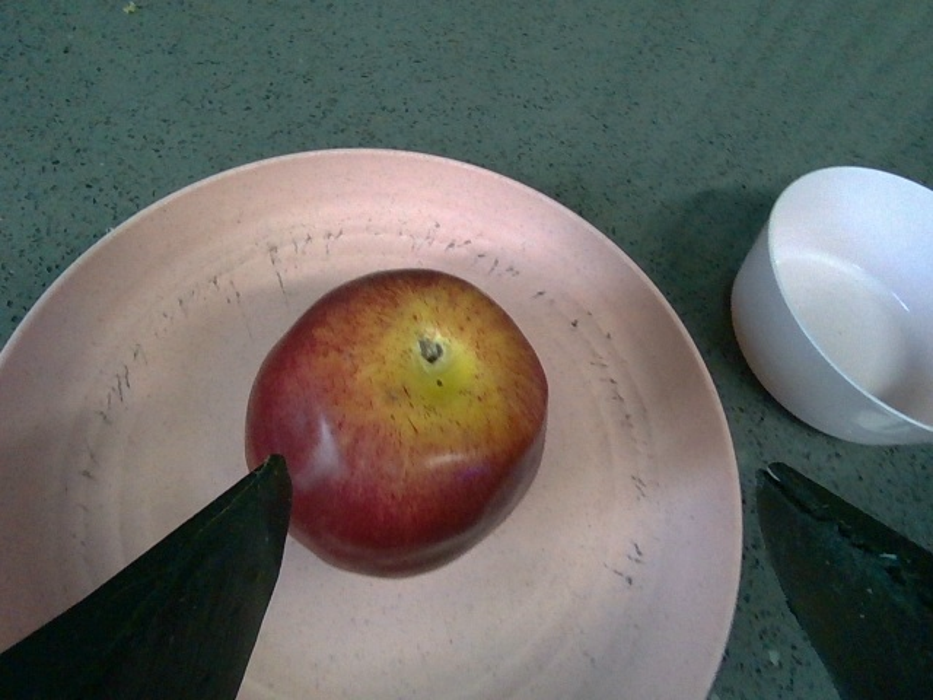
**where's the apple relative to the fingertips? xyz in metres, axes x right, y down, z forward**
(-0.023, -0.012, 0.024)

